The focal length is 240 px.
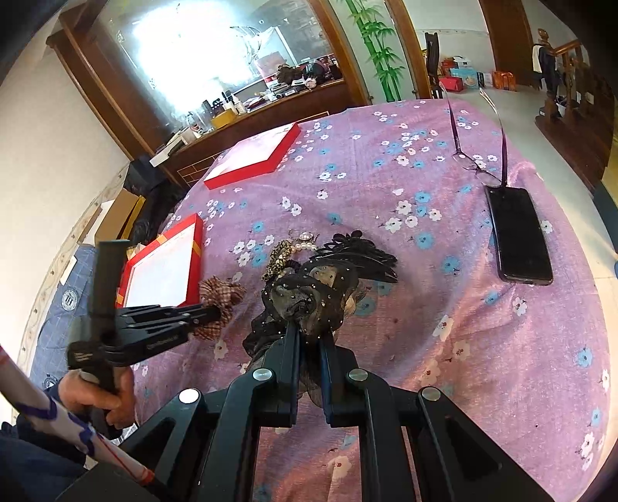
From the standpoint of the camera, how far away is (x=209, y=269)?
0.396 meters

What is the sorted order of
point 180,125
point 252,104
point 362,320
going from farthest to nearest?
point 180,125 > point 252,104 > point 362,320

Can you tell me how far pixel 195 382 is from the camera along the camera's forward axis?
0.871ft

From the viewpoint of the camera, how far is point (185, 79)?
88.2 cm

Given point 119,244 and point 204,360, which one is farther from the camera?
point 204,360

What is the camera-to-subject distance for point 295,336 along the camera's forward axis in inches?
4.10

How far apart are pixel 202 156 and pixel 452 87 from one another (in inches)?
106.68

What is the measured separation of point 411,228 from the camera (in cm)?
28.0

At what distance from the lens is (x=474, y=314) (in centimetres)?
18.5

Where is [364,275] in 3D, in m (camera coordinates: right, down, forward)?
(0.067, 0.010, 0.262)

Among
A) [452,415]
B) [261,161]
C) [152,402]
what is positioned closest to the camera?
[452,415]

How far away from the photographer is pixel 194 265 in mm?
395

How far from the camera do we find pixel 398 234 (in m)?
0.283

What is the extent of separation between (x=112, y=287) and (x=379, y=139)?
1.726 ft

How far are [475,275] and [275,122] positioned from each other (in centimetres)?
90.9

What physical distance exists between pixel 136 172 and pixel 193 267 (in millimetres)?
1316

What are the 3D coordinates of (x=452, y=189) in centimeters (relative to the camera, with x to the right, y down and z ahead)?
(21.6, -11.3, 28.7)

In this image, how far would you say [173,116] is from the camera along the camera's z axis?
1086 millimetres

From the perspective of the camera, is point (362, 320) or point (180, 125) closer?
point (362, 320)

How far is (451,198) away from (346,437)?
1.047 feet

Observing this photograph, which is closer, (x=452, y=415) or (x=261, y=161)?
(x=452, y=415)

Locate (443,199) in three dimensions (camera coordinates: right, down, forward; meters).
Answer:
(0.196, -0.095, 0.284)

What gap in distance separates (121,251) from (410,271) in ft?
0.926
